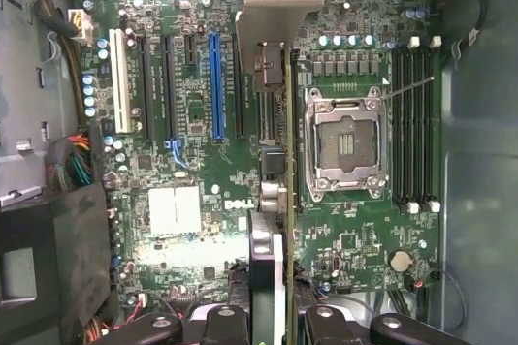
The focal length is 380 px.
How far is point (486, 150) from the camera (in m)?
0.298
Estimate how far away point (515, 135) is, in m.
0.265
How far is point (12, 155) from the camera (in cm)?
23.1
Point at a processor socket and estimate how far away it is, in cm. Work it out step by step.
Position in the image: (344, 128)
Endpoints: (344, 99), (346, 189)
Apparent size = √((346 - 344)² + (189 - 99)²) = 90 px
True size ≈ 8.2 cm
Distance from the camera = focal length · true size / apparent size = 380 · 8.2 / 90 = 34.6 cm
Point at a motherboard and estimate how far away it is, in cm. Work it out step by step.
Position in the image: (187, 125)
Endpoints: (104, 143), (439, 118)
Apparent size = √((439 - 104)² + (143 - 118)²) = 336 px
True size ≈ 30.3 cm
Distance from the camera = focal length · true size / apparent size = 380 · 30.3 / 336 = 34.3 cm
